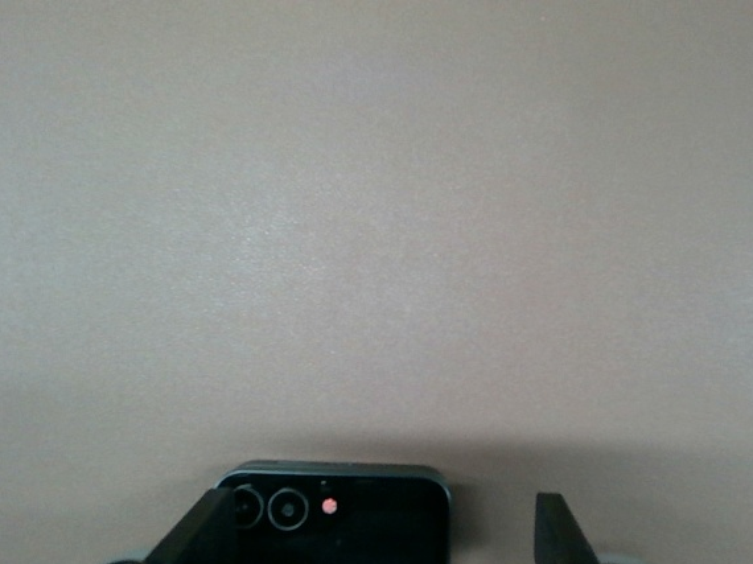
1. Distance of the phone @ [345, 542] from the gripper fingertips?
Close to 20 mm.
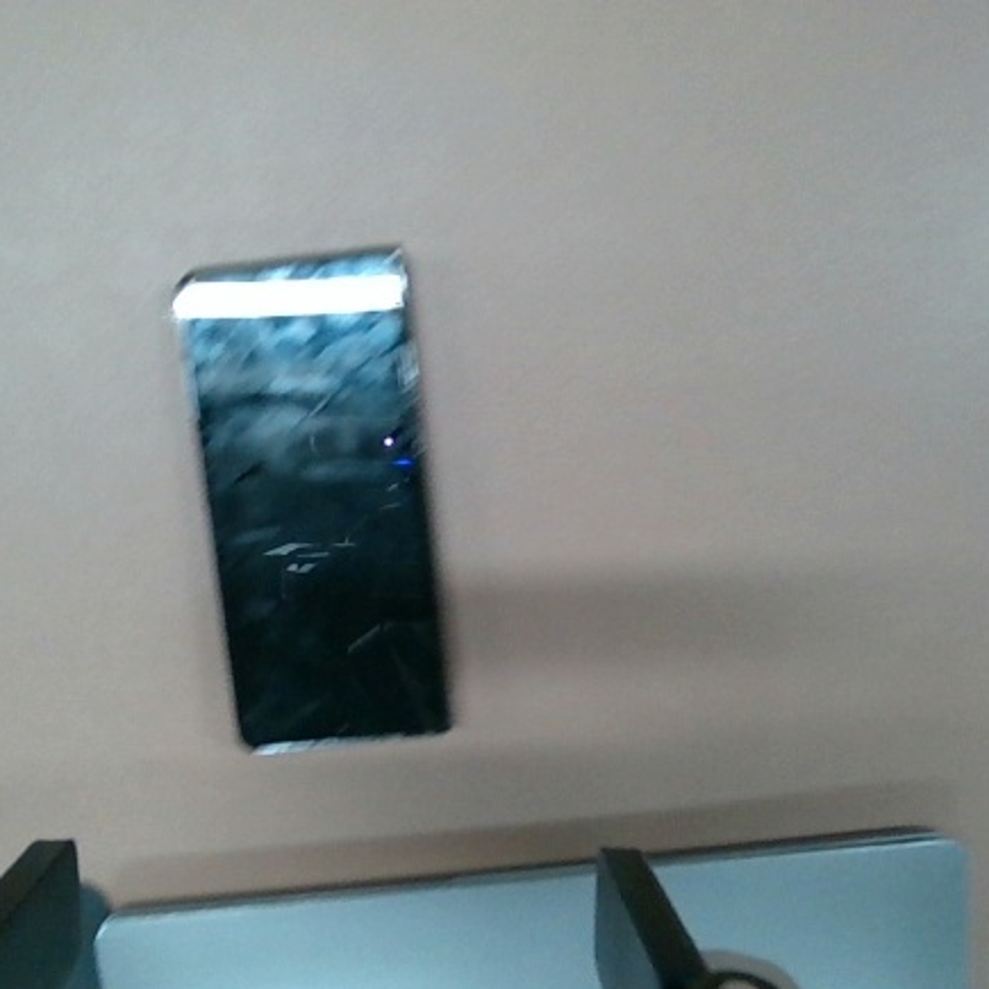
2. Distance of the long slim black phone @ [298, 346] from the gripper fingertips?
Close to 172 mm.
